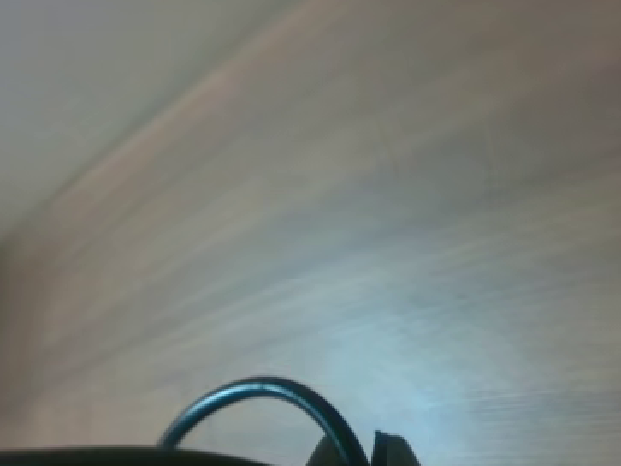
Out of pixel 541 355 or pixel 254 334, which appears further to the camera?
pixel 254 334

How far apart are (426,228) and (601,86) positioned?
10.9 centimetres

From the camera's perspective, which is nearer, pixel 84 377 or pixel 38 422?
pixel 84 377

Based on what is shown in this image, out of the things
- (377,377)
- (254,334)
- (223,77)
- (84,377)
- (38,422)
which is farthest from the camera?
(38,422)

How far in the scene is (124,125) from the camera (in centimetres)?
63.4

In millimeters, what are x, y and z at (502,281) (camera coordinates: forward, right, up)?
(255, 91, -23)

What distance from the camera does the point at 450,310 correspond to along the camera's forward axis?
10.69 inches

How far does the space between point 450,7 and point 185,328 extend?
0.300 m

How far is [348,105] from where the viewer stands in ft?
1.218

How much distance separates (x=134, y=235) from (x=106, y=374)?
13.2 centimetres

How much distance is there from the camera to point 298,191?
0.386 metres

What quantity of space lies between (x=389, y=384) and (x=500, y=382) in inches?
2.57

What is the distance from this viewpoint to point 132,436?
46.2 cm

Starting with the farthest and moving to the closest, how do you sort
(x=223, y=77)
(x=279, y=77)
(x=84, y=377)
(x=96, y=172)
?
(x=96, y=172), (x=84, y=377), (x=223, y=77), (x=279, y=77)

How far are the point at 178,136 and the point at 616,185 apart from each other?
41.2 centimetres

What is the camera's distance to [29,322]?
0.707 metres

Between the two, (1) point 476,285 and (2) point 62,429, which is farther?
(2) point 62,429

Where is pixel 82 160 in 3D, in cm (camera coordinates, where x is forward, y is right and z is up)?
(69.8, -26.9, 8.6)

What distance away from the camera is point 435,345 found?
27.2 cm

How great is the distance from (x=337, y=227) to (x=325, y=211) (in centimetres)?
1.7

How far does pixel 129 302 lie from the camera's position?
529 millimetres

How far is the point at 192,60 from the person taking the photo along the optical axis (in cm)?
53.9

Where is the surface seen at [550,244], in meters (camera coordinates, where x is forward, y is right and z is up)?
(0.241, 0.109, -0.005)
